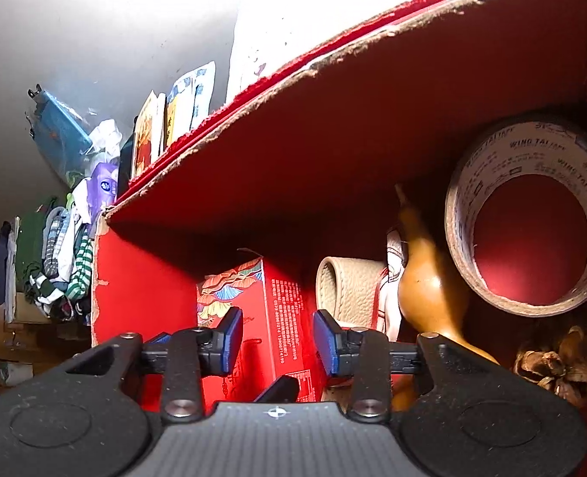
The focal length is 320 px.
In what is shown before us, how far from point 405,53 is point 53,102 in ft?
2.48

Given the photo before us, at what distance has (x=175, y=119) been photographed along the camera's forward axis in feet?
1.50

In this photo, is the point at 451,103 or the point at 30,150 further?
the point at 30,150

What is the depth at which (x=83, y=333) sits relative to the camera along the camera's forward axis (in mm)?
958

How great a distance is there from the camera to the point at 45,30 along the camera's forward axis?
1.243 feet

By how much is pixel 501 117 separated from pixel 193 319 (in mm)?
251

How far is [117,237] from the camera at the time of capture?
0.21 m

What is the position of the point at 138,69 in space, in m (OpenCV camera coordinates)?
(-0.320, -0.352, 0.546)

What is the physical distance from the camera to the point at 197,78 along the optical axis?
47.9 centimetres

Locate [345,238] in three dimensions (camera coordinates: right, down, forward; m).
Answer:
(0.036, 0.000, 0.221)

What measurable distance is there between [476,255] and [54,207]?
808 millimetres

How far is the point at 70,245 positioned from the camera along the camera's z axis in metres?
0.59

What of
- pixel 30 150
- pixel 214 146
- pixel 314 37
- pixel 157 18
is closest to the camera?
pixel 214 146

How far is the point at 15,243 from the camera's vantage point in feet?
2.64

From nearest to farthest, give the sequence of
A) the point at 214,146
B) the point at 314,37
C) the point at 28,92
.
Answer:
the point at 214,146 < the point at 314,37 < the point at 28,92

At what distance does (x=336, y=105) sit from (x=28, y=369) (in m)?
2.67

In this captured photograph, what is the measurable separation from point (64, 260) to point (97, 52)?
445mm

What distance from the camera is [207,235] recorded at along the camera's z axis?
0.836 ft

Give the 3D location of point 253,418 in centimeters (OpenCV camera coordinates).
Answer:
(-0.7, 3.4, 5.4)

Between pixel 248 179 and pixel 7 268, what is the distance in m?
1.19

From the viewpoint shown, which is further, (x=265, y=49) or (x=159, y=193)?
(x=265, y=49)

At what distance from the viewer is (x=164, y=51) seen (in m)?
0.51
